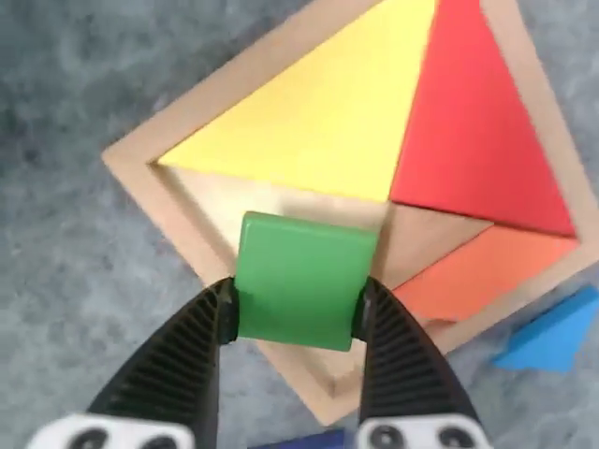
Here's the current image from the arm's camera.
A hand reaching in from which edge of the photo is less likely to knock the wooden tray at pixel (197, 208), left or right?
Answer: right
If some code reports x(the green square) > x(the blue triangle at pixel (546, 345)) for this photo, which way across the image, right or left, does its x-axis run?
Answer: left
After a quarter turn counterclockwise, is the yellow triangle at pixel (321, 128) below or above the blue triangle at pixel (546, 345)?
Answer: below
Compared with the green square, which side edge of the frame is the red triangle at pixel (473, 161) closer to, right or left?
Answer: right
To find the red triangle at pixel (473, 161) in a copy of this photo flipped top-to-bottom, should you look on the right or left?
Answer: right
